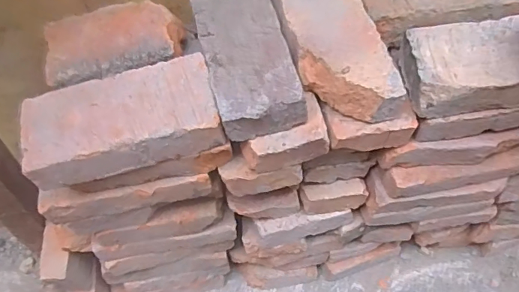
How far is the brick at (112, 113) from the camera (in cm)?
44.5
